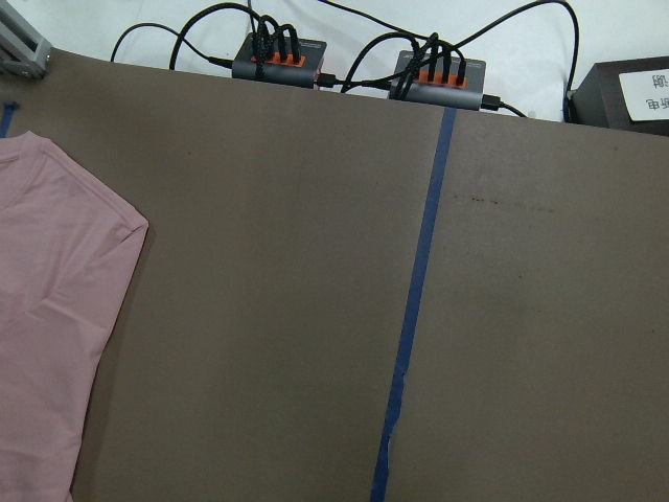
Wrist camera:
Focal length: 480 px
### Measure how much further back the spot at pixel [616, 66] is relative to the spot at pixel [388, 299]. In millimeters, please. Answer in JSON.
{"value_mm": 68}

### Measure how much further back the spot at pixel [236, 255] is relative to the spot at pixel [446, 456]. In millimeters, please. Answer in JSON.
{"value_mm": 52}

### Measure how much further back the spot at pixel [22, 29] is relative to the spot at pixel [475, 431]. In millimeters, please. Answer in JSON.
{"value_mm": 66}

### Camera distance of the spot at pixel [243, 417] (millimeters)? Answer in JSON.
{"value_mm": 367}

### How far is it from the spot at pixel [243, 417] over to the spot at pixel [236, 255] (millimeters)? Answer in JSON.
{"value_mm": 127}

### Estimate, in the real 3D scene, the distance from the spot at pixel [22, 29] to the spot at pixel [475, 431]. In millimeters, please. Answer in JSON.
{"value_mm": 496}

